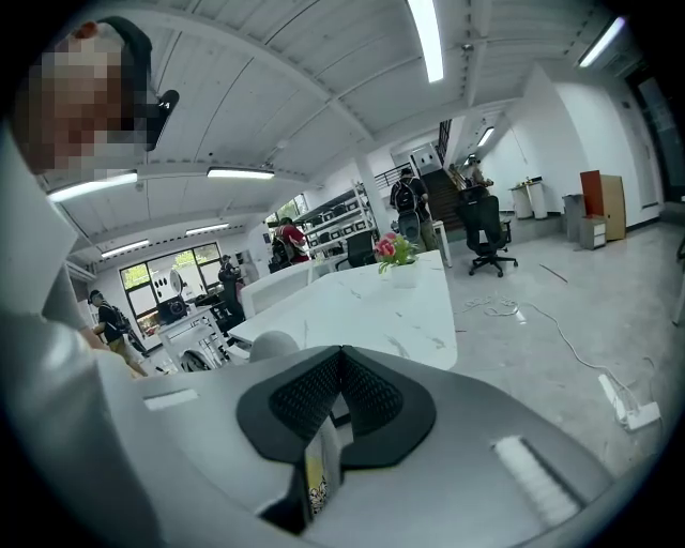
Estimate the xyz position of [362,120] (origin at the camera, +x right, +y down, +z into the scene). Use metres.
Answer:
(0.344, -2.557, 2.246)

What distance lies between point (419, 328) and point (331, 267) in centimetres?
258.8

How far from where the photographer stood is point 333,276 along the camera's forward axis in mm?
957

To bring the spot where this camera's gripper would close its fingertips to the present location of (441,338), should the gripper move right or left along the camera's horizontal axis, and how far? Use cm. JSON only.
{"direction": "right", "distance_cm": 15.1}

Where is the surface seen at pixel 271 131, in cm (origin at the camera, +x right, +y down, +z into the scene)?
(-106.7, -202.9, 188.2)

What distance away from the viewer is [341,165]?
339.6cm

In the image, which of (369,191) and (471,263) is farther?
(369,191)

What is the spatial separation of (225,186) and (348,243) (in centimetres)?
289.2

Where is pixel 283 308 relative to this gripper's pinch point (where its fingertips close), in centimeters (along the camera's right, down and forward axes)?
(-23.5, 11.8, 51.7)

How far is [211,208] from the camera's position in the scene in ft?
10.792

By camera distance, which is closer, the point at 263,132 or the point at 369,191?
the point at 263,132

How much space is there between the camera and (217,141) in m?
1.584

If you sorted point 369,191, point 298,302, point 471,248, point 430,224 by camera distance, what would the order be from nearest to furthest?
point 298,302 < point 471,248 < point 430,224 < point 369,191

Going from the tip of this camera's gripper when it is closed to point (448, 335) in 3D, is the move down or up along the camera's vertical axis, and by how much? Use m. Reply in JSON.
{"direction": "down", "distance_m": 0.048}

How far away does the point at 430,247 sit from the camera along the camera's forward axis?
2.133 metres

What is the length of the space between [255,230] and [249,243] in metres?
0.502

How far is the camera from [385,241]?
43.1 centimetres

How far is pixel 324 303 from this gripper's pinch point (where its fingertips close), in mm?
440

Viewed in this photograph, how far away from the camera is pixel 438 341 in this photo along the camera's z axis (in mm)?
198

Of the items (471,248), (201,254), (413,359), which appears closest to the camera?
(413,359)

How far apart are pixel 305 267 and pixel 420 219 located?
1880 millimetres

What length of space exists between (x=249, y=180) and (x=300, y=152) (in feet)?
4.123

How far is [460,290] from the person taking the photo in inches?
63.93

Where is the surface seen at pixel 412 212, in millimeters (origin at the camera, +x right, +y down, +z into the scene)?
(962, -745, 2063)

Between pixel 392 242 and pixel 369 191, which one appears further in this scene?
pixel 369 191

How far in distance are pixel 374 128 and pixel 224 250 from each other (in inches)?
211.77

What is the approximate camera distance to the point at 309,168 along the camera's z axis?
11.596ft
